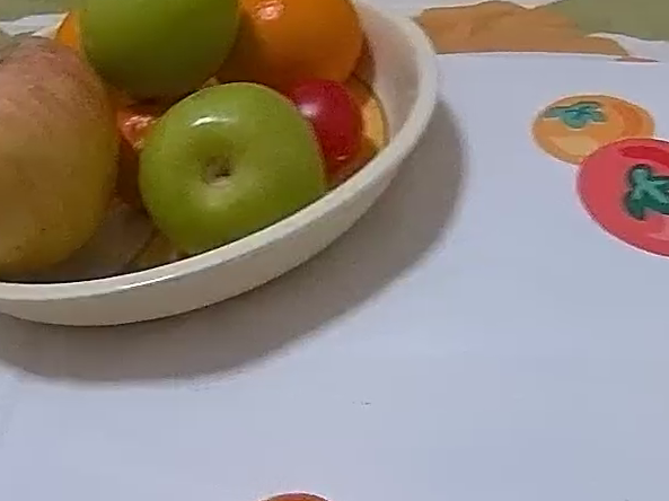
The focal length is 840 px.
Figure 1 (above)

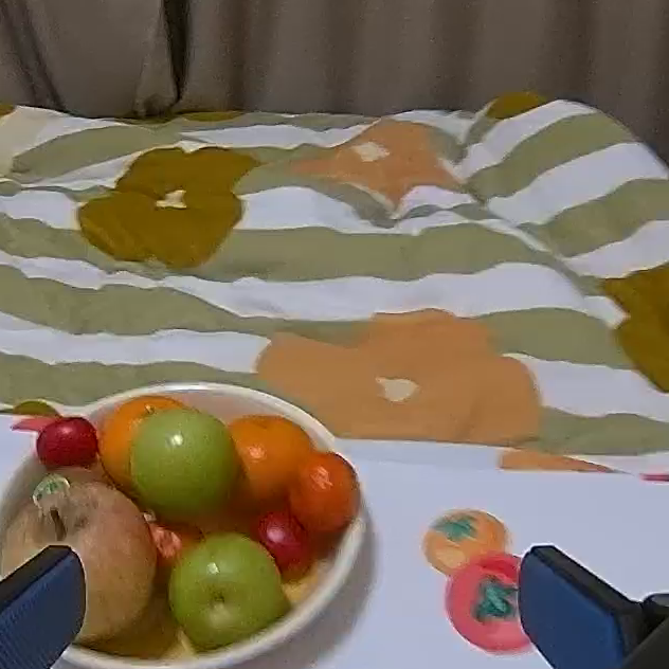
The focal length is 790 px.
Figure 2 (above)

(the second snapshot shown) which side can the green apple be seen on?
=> left
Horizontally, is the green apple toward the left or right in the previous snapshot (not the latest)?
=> left
